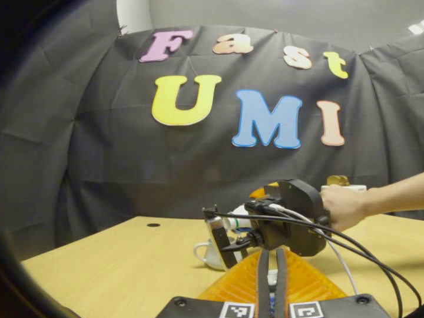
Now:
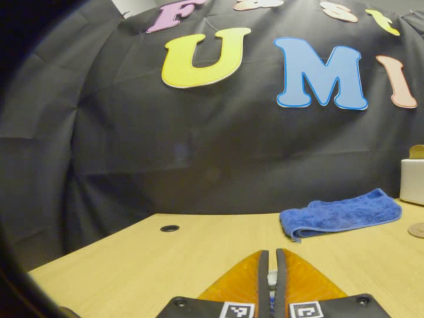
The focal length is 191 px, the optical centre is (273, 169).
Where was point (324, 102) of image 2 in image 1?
[266, 143]
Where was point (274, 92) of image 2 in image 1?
[232, 133]
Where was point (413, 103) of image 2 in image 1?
[340, 141]
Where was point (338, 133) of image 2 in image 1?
[275, 165]
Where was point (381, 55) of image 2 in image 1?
[321, 100]
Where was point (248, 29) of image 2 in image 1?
[220, 78]
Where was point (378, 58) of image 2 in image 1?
[318, 103]
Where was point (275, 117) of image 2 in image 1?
[232, 152]
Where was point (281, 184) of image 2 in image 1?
[231, 199]
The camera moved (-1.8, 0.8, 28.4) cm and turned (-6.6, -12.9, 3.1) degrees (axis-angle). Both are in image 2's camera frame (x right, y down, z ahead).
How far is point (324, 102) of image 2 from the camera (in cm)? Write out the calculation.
Same point in image 1: (266, 143)
Lens distortion: too large to triangulate
Estimated depth ≈ 59.5 cm
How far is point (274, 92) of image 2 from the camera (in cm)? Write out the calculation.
Same point in image 1: (232, 133)
Lens distortion: too large to triangulate
Estimated depth ≈ 57.9 cm
